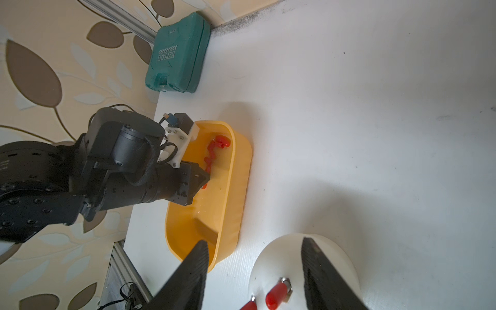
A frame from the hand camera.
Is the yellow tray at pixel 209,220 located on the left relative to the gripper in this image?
Yes.
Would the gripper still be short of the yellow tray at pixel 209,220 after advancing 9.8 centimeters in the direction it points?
Yes.
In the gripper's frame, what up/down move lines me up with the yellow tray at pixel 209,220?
Down by 20.6 centimeters.
